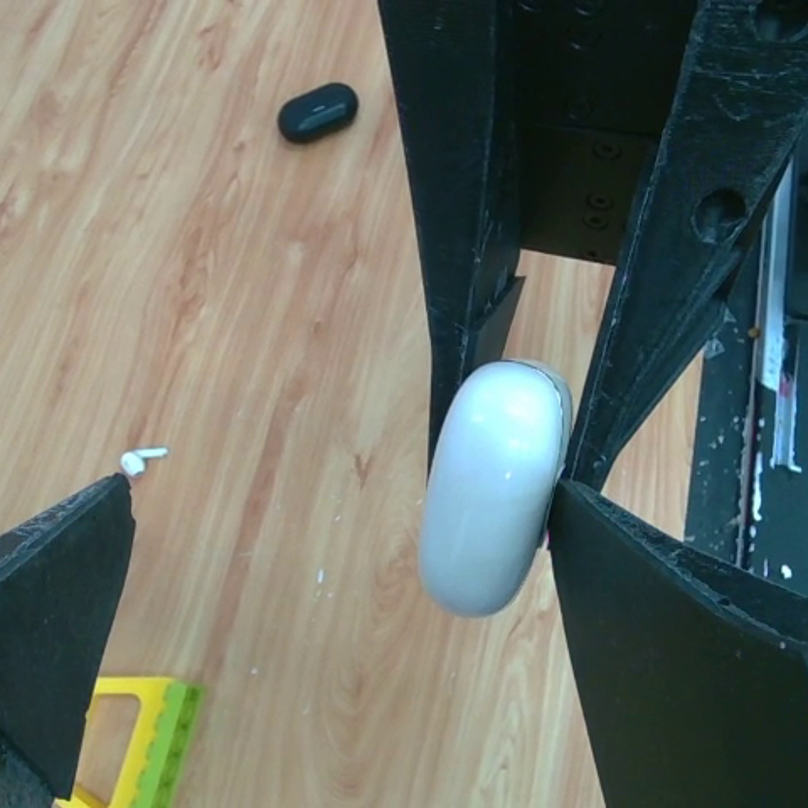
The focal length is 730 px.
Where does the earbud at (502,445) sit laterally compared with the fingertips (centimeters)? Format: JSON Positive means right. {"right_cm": 3.0}
